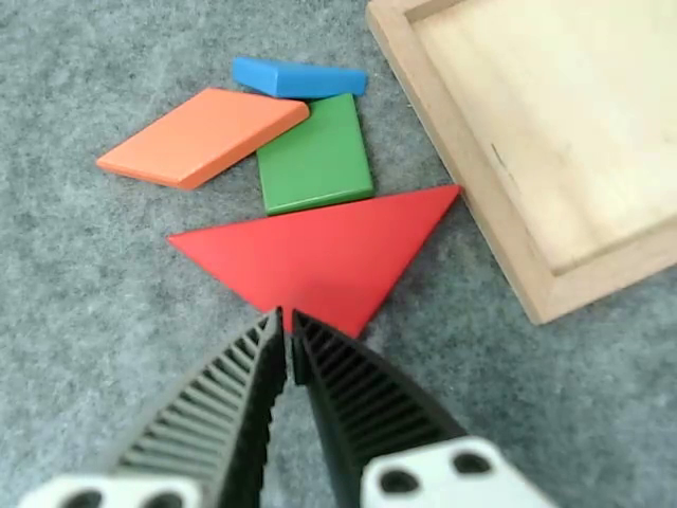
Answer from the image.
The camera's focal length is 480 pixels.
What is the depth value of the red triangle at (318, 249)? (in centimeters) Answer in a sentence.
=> Seen from the camera, the red triangle at (318, 249) lies at a depth of 15.1cm.
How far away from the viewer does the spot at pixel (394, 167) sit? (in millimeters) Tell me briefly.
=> The depth of the spot at pixel (394, 167) is 166mm.
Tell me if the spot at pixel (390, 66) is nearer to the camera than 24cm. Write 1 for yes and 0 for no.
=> 1
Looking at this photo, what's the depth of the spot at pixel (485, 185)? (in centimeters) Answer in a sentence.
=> The spot at pixel (485, 185) appears at a camera distance of 15.2cm.
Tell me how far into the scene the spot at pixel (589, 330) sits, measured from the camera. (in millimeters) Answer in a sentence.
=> The spot at pixel (589, 330) lies at roughly 146mm from the camera.
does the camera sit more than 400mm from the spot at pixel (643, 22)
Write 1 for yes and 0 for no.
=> 0
